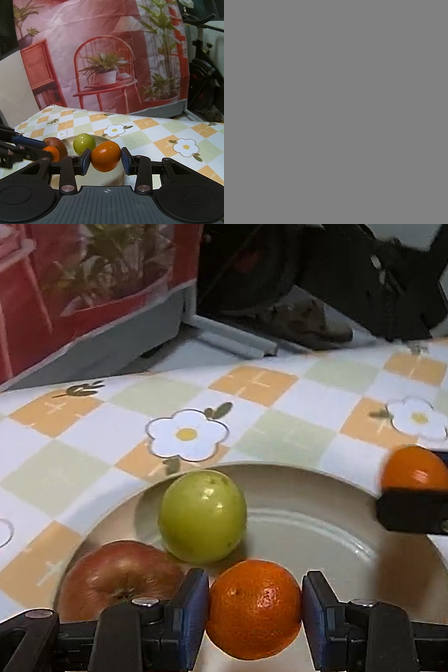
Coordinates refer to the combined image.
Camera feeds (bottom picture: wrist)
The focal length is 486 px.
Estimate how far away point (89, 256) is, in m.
0.88
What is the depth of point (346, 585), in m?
0.25
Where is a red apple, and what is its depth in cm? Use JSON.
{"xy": [117, 580], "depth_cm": 17.7}
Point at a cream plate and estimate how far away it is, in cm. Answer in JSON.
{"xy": [327, 541], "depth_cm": 26.4}
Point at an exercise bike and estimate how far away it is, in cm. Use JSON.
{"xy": [360, 243], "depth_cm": 98.1}
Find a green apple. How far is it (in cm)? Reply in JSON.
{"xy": [203, 516], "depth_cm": 22.7}
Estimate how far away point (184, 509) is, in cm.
22.8
